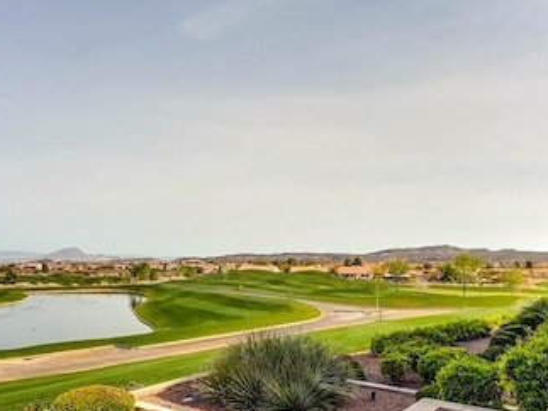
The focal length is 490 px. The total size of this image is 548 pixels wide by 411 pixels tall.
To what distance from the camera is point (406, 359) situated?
794 centimetres

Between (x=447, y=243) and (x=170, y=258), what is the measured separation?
33257 mm

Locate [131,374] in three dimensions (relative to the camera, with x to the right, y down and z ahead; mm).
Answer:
(-2999, 3565, 9839)

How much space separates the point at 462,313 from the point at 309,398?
14.6m

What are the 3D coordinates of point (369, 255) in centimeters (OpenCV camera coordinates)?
(707, 390, 3670)

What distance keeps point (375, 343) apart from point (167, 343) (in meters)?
7.49

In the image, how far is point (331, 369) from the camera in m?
7.27

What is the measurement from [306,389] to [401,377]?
84.4 inches

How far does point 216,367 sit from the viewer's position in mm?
7484

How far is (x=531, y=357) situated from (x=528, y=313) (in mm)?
7660

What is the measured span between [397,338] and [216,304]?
19732mm

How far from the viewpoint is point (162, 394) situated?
7.53 meters

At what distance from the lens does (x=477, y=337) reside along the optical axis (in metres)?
12.1

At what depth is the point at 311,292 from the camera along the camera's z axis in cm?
3301

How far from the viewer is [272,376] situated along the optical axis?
691cm

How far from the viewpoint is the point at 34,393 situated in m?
8.75

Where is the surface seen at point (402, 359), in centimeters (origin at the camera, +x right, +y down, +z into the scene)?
(210, 254, 790)

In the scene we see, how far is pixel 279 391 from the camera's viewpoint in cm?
654
